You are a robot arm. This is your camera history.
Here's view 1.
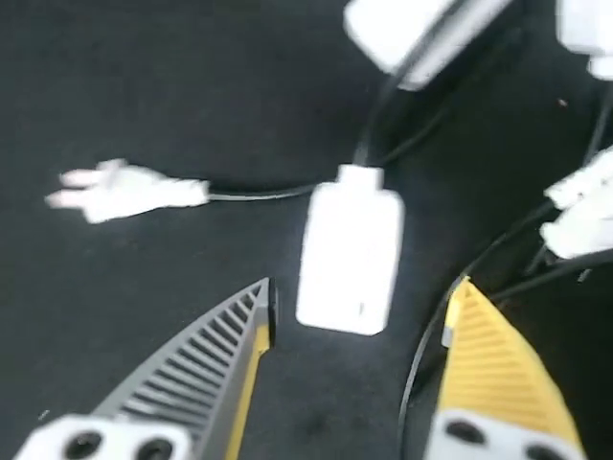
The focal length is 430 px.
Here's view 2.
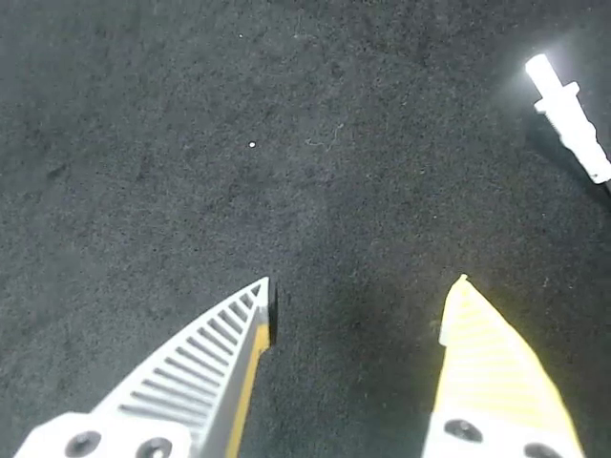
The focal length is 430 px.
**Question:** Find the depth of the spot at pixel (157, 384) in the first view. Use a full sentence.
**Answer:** The spot at pixel (157, 384) in the first view lies at roughly 87 mm from the camera.

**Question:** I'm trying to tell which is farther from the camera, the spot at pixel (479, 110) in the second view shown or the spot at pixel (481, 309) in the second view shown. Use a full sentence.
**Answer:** Between the spot at pixel (479, 110) in the second view shown and the spot at pixel (481, 309) in the second view shown, the object deeper in the scene is the spot at pixel (479, 110) in the second view shown.

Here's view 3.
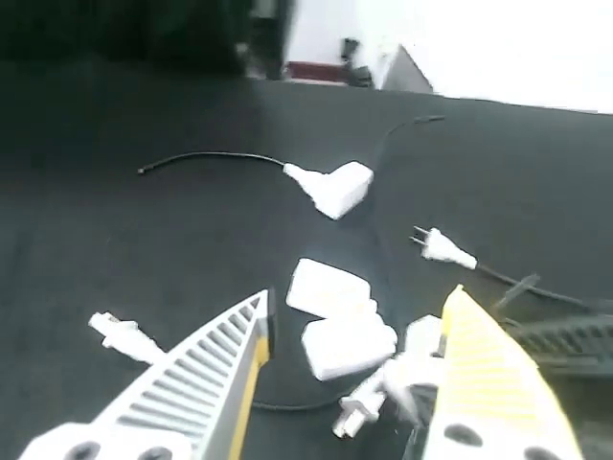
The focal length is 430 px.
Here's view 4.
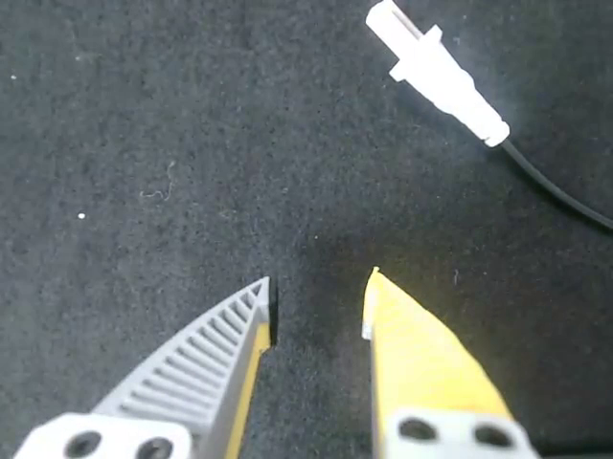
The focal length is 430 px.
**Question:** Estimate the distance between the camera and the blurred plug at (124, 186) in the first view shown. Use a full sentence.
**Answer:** In camera coordinates, the blurred plug at (124, 186) in the first view shown has a depth of 155 mm.

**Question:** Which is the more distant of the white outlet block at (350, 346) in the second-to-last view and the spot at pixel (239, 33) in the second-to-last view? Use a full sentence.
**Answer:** Comparing the white outlet block at (350, 346) in the second-to-last view with the spot at pixel (239, 33) in the second-to-last view, the object at greater depth is the spot at pixel (239, 33) in the second-to-last view.

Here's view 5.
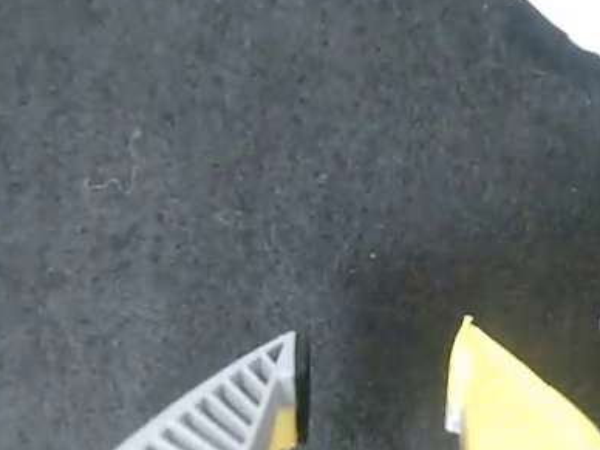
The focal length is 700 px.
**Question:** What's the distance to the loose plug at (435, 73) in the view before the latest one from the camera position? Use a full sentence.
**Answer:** The loose plug at (435, 73) in the view before the latest one lies at roughly 119 mm from the camera.

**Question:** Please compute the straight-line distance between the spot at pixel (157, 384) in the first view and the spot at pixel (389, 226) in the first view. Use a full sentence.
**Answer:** The segment joining the spot at pixel (157, 384) in the first view and the spot at pixel (389, 226) in the first view has a length of 82 mm.

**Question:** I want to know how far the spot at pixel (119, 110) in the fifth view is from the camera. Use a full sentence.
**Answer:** The camera sees the spot at pixel (119, 110) in the fifth view at a depth of 143 mm.

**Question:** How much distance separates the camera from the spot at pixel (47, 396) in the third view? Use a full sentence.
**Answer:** The camera is separated from the spot at pixel (47, 396) in the third view by 225 mm.

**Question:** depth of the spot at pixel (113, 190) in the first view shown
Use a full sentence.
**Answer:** From the lens, the spot at pixel (113, 190) in the first view shown is about 154 mm away.

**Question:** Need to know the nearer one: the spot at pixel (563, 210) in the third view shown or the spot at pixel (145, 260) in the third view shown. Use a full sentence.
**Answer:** When the spot at pixel (563, 210) in the third view shown and the spot at pixel (145, 260) in the third view shown are compared by distance to the camera, the closer is the spot at pixel (145, 260) in the third view shown.

